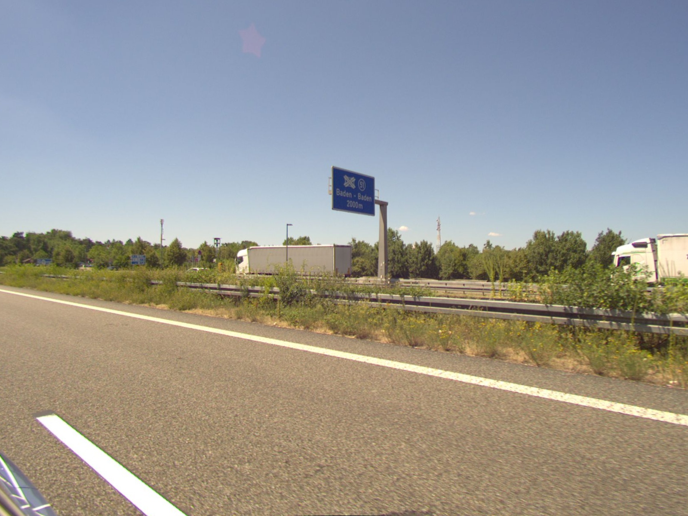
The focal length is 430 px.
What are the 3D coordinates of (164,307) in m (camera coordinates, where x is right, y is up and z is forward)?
(-5.84, -1.57, 14.06)

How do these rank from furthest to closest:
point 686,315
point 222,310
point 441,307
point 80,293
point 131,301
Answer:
1. point 80,293
2. point 131,301
3. point 222,310
4. point 441,307
5. point 686,315

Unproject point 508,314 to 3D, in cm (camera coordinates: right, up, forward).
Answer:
(287, -95, 745)

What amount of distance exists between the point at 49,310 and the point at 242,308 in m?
6.69

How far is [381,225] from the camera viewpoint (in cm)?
3470

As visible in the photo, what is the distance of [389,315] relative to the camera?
856 centimetres

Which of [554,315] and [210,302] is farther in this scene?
[210,302]

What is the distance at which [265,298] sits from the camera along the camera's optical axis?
11999mm

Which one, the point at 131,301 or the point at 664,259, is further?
the point at 664,259

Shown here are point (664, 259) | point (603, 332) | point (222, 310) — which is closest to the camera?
point (603, 332)

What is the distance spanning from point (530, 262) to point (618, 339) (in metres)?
38.3

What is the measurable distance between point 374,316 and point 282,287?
10.7 feet

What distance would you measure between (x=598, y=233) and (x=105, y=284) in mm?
38243

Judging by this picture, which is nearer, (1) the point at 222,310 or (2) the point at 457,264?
(1) the point at 222,310

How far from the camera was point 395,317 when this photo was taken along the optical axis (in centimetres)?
832

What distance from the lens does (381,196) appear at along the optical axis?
32862 mm

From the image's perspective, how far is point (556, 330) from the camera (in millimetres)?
6828

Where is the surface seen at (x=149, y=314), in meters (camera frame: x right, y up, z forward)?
(-5.53, -1.56, 12.24)

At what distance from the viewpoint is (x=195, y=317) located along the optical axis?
11.7 metres

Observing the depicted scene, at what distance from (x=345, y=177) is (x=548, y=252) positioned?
870 inches

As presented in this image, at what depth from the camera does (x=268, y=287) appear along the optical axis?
1202cm

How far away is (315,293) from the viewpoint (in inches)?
422

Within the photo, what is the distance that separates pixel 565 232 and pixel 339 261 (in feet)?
70.7
